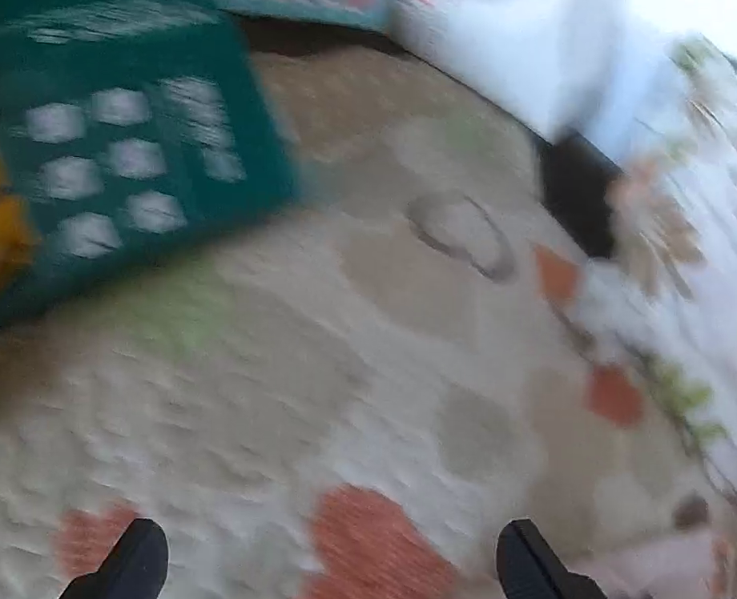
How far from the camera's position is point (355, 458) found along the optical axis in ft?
0.814

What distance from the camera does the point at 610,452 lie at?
362 millimetres

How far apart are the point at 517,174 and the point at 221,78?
42.2 centimetres

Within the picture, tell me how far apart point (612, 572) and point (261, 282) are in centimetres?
32.0

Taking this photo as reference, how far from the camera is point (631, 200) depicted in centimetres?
48.3

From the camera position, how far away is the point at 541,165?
597 mm

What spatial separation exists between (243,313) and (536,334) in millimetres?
249

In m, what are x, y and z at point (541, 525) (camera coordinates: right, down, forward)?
(0.116, 0.143, 0.284)

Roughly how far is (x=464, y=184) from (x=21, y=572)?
48.8 cm

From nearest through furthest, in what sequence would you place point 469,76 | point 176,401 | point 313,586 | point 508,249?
point 313,586
point 176,401
point 508,249
point 469,76

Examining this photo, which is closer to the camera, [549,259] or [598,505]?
[598,505]

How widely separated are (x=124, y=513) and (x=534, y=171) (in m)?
0.594

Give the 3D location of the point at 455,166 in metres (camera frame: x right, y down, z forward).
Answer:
(0.094, -0.145, 0.516)

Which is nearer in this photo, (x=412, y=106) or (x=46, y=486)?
(x=46, y=486)

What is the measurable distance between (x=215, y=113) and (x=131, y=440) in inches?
7.74

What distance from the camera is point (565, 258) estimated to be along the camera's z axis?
514 mm

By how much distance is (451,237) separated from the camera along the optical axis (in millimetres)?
421

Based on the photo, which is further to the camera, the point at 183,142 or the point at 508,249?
the point at 508,249

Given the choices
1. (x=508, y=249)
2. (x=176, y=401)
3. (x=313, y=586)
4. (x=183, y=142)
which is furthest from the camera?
(x=508, y=249)

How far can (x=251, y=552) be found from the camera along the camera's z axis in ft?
0.624

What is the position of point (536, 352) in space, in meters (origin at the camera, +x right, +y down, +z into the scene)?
(0.137, 0.040, 0.385)

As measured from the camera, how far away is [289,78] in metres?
0.368

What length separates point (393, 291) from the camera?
34.2 cm
